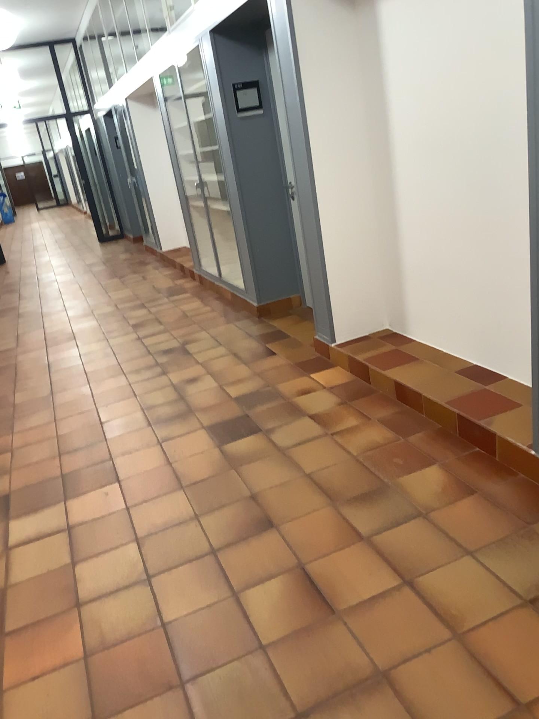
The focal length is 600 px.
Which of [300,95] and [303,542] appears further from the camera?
[300,95]

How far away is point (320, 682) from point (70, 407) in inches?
106

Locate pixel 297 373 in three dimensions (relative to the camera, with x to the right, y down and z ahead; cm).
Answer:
(18, 13, 366)

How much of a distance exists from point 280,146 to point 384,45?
1603 millimetres

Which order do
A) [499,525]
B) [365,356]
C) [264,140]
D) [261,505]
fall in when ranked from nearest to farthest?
1. [499,525]
2. [261,505]
3. [365,356]
4. [264,140]

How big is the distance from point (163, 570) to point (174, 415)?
1323mm

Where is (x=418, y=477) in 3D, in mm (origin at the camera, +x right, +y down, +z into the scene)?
(611, 512, 2428)

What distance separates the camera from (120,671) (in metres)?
1.77

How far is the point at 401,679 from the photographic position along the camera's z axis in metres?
1.58

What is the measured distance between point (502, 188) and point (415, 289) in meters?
0.96

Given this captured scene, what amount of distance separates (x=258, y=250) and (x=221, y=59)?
1.44 m

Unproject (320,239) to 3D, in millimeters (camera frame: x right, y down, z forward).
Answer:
(308, -671, 3547)

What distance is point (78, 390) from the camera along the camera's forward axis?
4.10 m

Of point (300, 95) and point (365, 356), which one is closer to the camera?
point (300, 95)

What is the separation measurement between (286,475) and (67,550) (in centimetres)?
95

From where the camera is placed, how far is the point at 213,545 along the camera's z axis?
2258mm

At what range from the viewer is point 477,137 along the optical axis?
2.62m

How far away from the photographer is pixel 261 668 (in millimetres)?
1680

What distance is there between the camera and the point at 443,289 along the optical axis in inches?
126

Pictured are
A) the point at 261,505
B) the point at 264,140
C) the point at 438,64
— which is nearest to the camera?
the point at 261,505

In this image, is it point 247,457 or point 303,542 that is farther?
point 247,457

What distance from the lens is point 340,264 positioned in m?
3.65

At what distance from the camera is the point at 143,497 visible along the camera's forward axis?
2.65 meters
